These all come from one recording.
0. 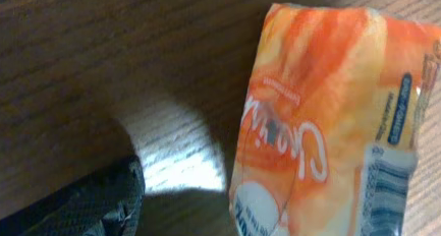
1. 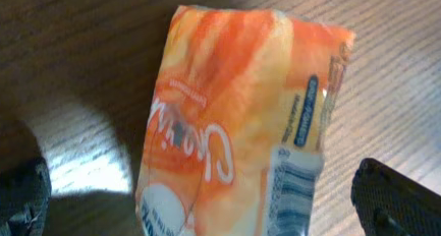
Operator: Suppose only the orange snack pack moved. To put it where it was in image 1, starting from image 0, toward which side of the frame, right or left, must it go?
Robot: left
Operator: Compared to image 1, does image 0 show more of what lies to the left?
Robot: yes
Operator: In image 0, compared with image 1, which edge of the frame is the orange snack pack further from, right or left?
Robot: left
